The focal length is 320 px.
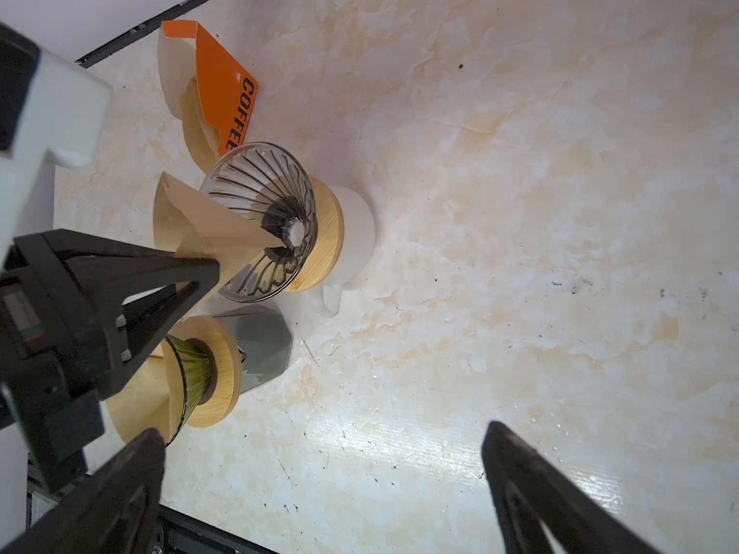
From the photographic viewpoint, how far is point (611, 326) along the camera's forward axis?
295mm

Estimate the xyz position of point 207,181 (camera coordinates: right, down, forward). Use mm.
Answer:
(-128, -71, 237)

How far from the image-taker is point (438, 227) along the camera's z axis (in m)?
0.336

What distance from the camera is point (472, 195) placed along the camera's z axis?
32.6 cm

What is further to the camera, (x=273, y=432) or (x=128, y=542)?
(x=273, y=432)

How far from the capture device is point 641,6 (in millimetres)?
286

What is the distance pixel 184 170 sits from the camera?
1.465 feet

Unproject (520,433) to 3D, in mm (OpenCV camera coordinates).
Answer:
(130, 127, 315)

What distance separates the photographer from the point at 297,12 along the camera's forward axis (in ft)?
1.266

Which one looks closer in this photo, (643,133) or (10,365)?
(10,365)

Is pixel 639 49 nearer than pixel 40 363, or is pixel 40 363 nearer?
pixel 40 363

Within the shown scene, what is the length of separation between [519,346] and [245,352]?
257 mm

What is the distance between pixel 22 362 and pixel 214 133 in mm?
342

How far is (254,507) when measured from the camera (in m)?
0.404

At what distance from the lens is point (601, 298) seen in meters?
0.297

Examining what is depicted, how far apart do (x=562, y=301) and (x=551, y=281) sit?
1.7cm

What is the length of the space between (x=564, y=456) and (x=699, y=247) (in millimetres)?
183
